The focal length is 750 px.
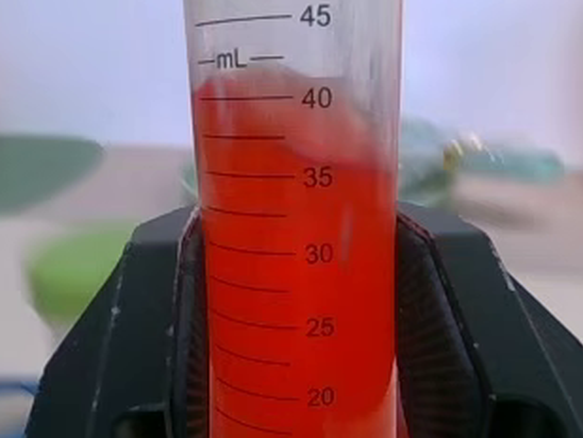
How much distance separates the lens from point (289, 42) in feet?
0.26

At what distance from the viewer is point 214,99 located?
86 mm

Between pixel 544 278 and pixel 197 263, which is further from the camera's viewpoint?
pixel 544 278

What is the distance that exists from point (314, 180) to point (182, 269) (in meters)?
0.02

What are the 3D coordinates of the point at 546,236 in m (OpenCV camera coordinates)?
(0.152, 0.011, 0.460)

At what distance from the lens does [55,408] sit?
0.06 meters

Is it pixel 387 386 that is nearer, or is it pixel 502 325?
pixel 502 325

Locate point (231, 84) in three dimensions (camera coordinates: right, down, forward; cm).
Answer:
(-0.7, -1.5, 8.3)

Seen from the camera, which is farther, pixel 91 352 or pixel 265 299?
pixel 265 299

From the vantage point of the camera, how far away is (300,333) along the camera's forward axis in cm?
8.9

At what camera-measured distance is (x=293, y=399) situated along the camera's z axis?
0.09m

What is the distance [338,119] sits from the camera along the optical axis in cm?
8.3

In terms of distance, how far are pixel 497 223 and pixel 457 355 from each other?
0.42 m

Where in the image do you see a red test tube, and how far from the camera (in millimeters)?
(295, 61), 80 millimeters

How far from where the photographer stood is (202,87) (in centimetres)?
8.7

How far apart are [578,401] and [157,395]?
36mm

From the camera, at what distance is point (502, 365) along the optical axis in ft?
0.22

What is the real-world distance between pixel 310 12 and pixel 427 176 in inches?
15.31
